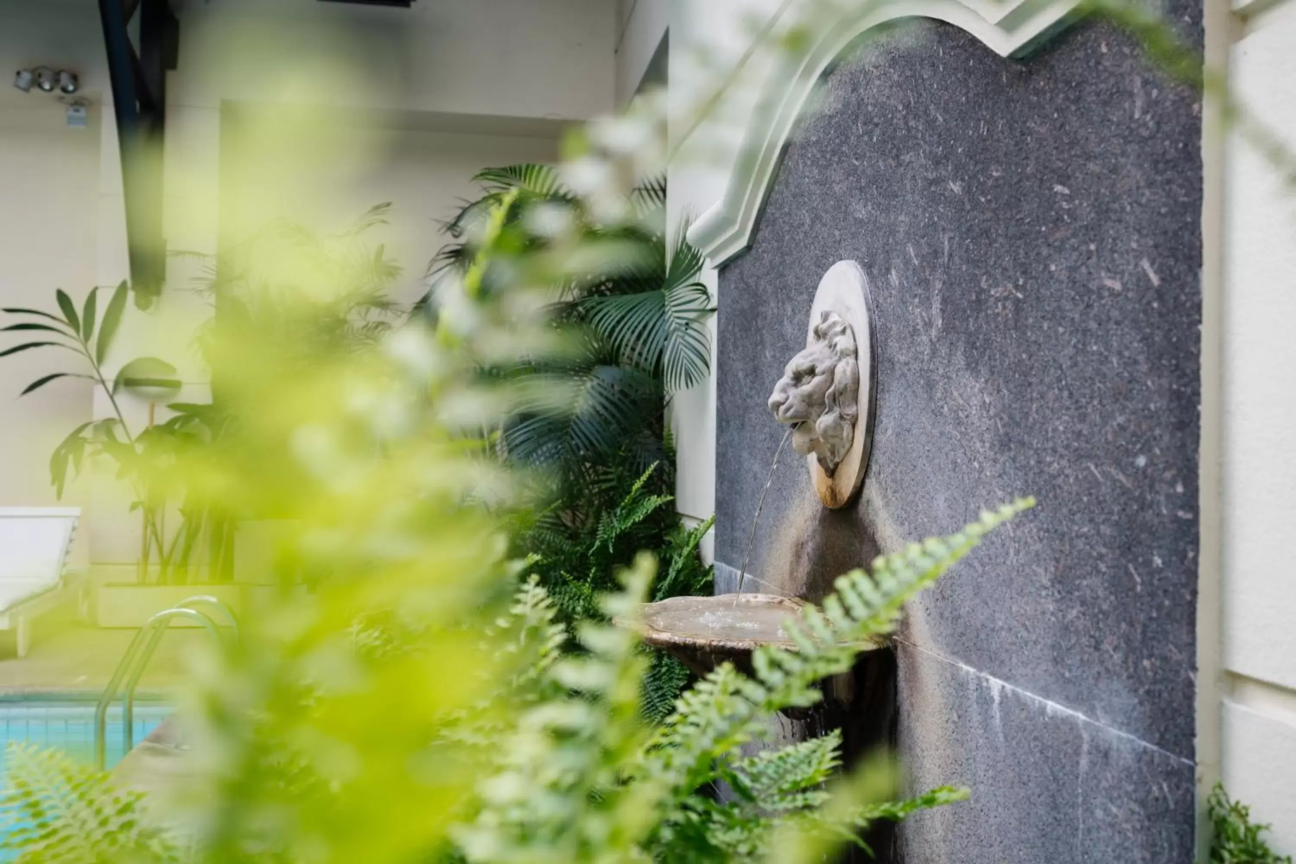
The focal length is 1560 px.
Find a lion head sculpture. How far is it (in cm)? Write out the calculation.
Position in the image: (822, 393)
Edge pixels: (824, 473), (828, 311)
Size in the image = sqrt((828 - 824)^2 + (473 - 311)^2) = 162 px
Actual size ≈ 35.0 cm
Depth = focal length * actual size / size in the image = 1560 * 35.0 / 162 = 337.0 cm
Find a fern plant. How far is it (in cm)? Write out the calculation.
Position in the image: (611, 551)
Edge pixels: (559, 506), (691, 680)
Size in the image = sqrt((691 - 559)^2 + (680 - 506)^2) = 218 px
Actual size ≈ 64.9 cm
Depth = focal length * actual size / size in the image = 1560 * 64.9 / 218 = 464.4 cm
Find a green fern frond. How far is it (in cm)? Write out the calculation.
Position in the image: (801, 666)
Edge pixels: (646, 775), (1030, 499)
Size in the image = sqrt((1030 - 646)^2 + (775 - 499)^2) = 473 px
Actual size ≈ 44.3 cm
Depth = focal length * actual size / size in the image = 1560 * 44.3 / 473 = 146.1 cm
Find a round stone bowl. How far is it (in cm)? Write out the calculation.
Position in the image: (717, 627)
Edge pixels: (618, 624), (798, 618)
Size in the image = sqrt((798 - 618)^2 + (624 - 618)^2) = 180 px
Actual size ≈ 37.2 cm
Depth = focal length * actual size / size in the image = 1560 * 37.2 / 180 = 322.4 cm
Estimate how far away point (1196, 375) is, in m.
2.288
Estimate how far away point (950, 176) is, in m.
2.889
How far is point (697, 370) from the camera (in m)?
4.735
